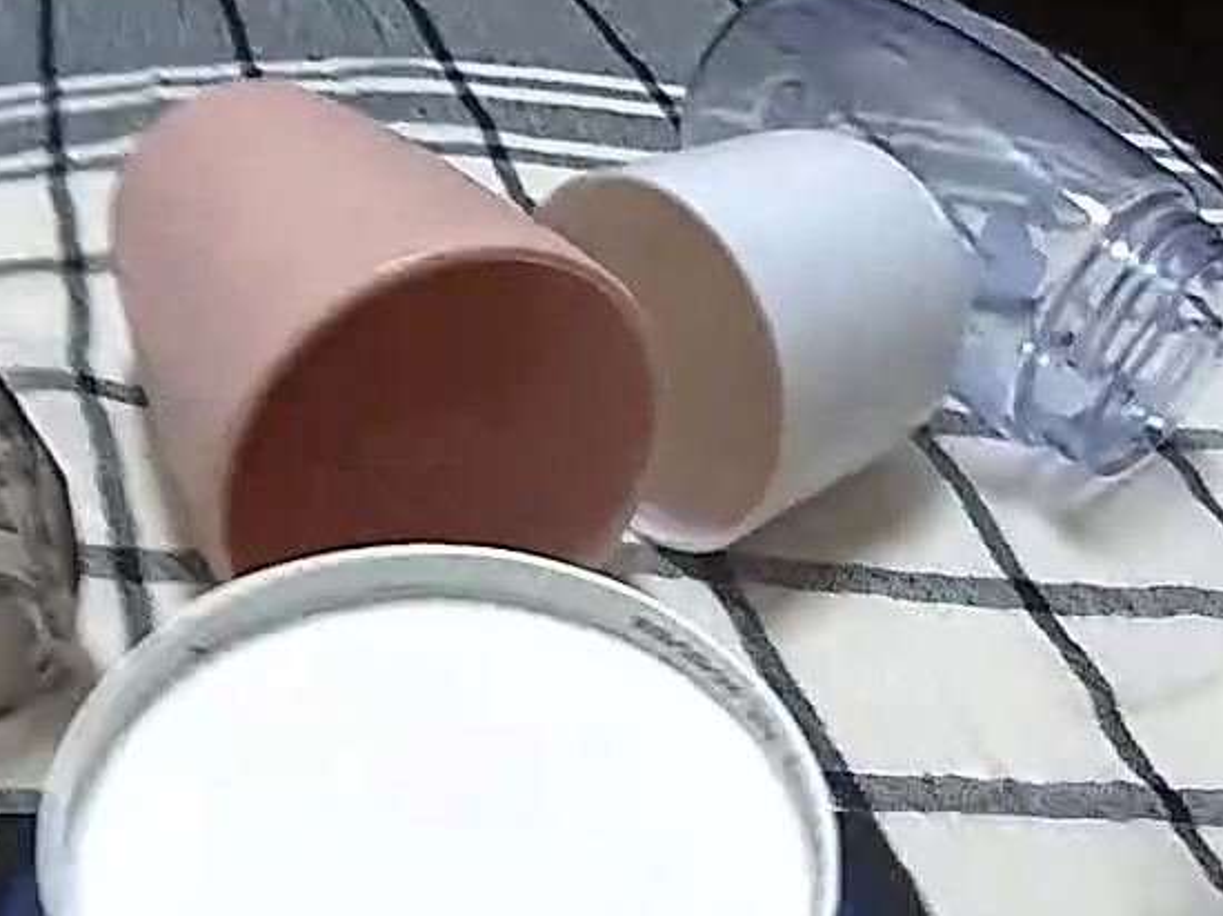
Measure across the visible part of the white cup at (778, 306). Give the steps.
Physical size ≈ 6.2 cm
Edges: (723, 137), (837, 484)
Size in the image = √((837 − 723)² + (484 − 137)²) = 365 px
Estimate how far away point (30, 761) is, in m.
0.200
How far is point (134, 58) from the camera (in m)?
0.405
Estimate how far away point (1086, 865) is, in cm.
18.8
